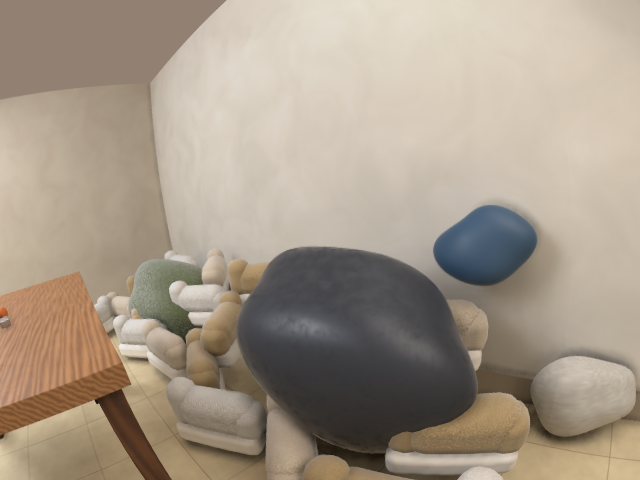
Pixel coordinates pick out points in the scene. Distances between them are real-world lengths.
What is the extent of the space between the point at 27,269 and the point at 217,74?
2.492 meters

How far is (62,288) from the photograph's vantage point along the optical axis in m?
1.026

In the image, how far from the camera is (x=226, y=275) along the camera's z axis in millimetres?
2113

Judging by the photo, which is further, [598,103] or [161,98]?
[161,98]

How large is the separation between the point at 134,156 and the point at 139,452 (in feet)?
10.335

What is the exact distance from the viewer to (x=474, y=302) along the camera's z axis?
3.710 ft

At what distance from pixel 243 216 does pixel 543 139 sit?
1.770 meters

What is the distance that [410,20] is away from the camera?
100.7 centimetres

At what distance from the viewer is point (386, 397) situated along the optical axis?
0.655m

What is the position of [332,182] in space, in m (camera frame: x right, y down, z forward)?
(0.059, -0.269, 1.491)

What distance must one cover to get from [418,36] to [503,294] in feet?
3.333

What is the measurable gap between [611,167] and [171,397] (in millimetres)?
1694

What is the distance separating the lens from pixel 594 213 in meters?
0.753

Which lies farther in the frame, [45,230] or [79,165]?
[79,165]

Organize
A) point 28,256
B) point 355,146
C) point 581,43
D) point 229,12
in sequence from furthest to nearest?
point 28,256
point 229,12
point 355,146
point 581,43

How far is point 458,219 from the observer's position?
1.109 m

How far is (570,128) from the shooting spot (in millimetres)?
748

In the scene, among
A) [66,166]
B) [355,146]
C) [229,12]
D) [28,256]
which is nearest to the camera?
[355,146]

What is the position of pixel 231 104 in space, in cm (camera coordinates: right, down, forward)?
(-57.5, -88.1, 191.2)

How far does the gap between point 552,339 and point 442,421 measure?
619mm

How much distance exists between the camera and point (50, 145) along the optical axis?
2.227 metres

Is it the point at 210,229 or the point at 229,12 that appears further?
the point at 210,229

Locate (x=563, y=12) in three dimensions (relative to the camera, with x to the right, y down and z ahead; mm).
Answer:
(773, -722, 628)
